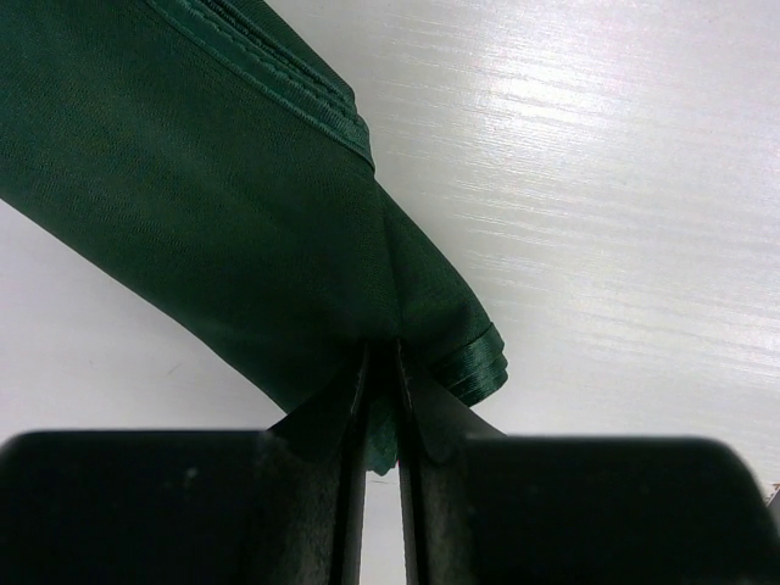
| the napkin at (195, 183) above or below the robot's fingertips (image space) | above |
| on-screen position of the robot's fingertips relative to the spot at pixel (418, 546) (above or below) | above |
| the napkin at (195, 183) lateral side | left |
